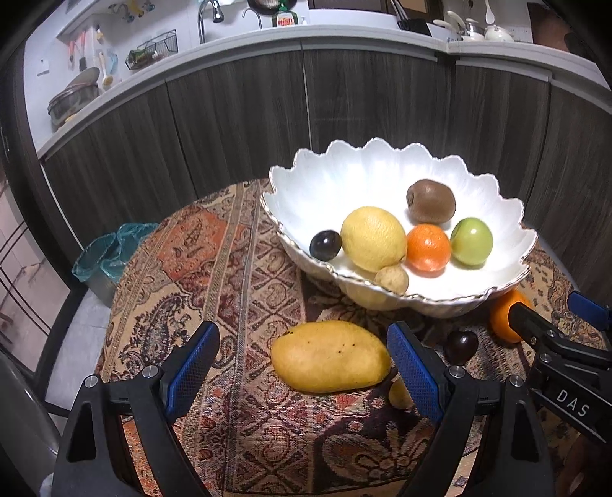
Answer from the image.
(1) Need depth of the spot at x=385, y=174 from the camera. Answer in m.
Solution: Estimated at 0.312 meters.
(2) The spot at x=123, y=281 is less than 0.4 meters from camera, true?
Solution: Yes
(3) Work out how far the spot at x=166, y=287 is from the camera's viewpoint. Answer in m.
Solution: I'd estimate 0.219 meters.
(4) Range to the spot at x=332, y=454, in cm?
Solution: Close to 10.8 centimeters.
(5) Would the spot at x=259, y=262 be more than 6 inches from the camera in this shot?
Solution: Yes
